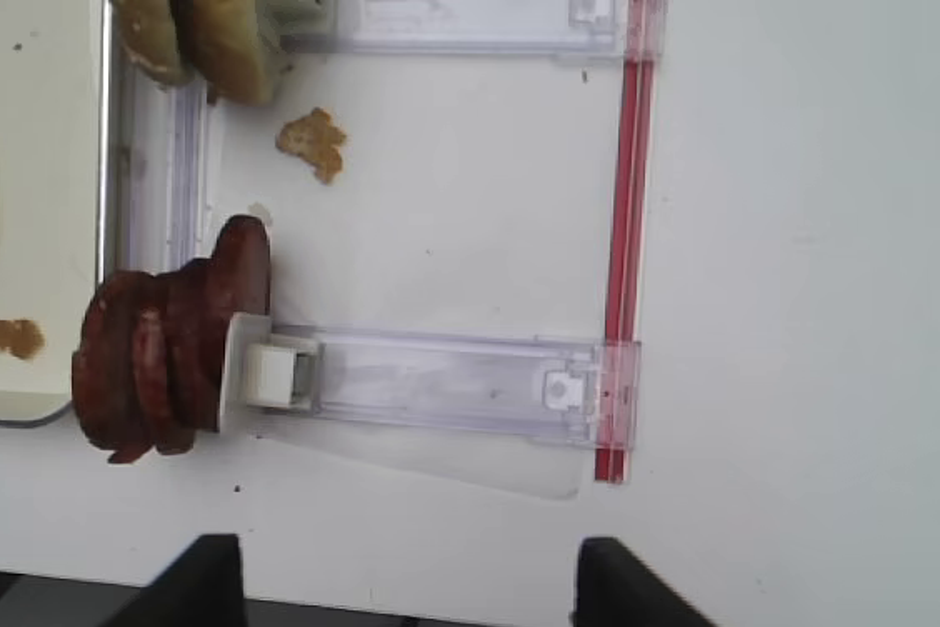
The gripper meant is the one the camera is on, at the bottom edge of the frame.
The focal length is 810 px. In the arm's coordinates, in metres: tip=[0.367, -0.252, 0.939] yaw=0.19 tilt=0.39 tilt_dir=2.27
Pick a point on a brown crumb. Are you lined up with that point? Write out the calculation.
Brown crumb: at (309, 137)
Going straight down, the gripper lands at: (501, 445)
Gap right in the image ≈ -0.072 m
Gap up in the image ≈ 0.112 m
Image right, in the arm's axes = (cos(yaw), sin(yaw)) = (cos(0.19), sin(0.19)) = (0.982, 0.189)
Image up, in the arm's axes = (-sin(yaw), cos(yaw)) = (-0.189, 0.982)
Move = gap right × image right + gap up × image up = -0.072 × (0.982, 0.189) + 0.112 × (-0.189, 0.982) = (-0.092, 0.096) m
Goal = tip + move = (0.367, -0.252) + (-0.092, 0.096) = (0.275, -0.156) m
Length of the move = √((-0.092)² + 0.096²) = 0.133 m
Lined up (within 0.02 m)? 0.133 ≥ 0.02, so no
